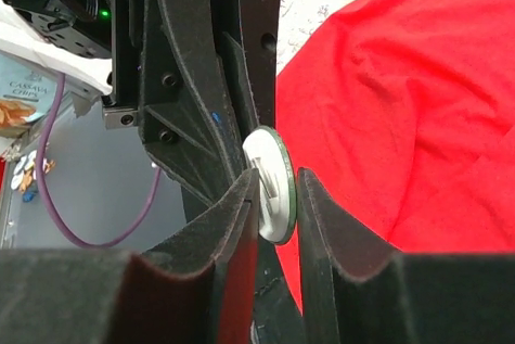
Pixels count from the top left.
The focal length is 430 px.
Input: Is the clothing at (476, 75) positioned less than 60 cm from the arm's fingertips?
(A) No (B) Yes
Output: B
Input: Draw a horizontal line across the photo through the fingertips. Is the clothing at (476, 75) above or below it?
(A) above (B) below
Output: A
